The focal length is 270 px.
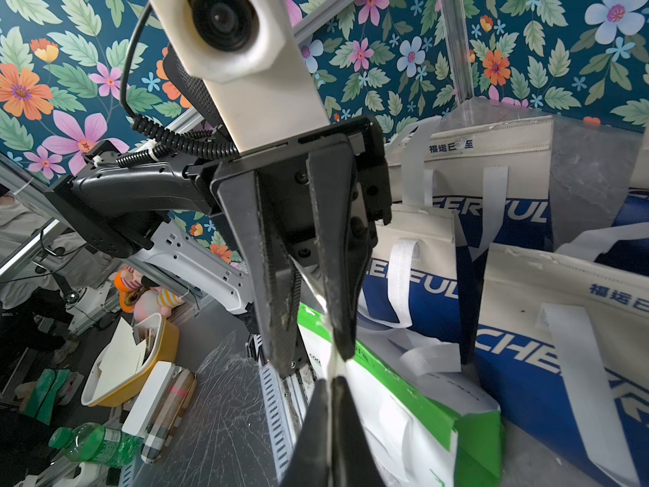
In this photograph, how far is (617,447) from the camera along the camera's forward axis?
0.666ft

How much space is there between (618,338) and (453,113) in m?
0.753

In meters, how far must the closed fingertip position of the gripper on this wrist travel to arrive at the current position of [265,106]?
0.120

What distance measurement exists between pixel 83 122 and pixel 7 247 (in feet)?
2.958

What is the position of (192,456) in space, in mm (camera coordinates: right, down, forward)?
(-266, 399, 556)

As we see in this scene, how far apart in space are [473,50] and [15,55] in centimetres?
98.6

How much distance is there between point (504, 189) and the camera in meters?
0.319

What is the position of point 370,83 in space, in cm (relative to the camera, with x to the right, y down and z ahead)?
(12.2, -39.1, 70.6)

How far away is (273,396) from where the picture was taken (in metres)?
0.541

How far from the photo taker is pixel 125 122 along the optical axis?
57.1 cm

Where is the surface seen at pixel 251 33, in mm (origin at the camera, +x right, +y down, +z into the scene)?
(-26, -70, 95)

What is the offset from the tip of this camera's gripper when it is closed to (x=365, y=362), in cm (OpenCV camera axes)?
(3.6, 4.9, 14.7)

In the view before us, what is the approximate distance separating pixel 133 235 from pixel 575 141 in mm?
819

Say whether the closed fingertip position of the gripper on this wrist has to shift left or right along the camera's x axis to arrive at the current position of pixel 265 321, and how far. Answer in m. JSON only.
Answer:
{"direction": "left", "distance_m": 0.026}

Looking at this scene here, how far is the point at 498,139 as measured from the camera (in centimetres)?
30.0

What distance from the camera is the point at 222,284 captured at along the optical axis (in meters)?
0.477

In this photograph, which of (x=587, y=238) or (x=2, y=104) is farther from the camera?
(x=2, y=104)

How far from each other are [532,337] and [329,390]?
0.249 m

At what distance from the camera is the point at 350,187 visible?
124 millimetres

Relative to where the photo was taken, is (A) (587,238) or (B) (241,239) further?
(A) (587,238)

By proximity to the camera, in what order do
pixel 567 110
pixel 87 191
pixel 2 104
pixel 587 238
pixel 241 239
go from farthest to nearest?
pixel 567 110
pixel 2 104
pixel 87 191
pixel 587 238
pixel 241 239

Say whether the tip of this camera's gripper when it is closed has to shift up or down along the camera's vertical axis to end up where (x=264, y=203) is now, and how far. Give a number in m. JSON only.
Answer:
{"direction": "up", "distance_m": 0.066}

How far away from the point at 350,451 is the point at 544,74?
82.3 centimetres

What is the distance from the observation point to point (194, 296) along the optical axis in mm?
852

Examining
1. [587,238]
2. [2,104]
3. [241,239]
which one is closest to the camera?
[241,239]

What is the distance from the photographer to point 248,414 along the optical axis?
549 millimetres

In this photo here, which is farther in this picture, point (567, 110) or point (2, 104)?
point (567, 110)
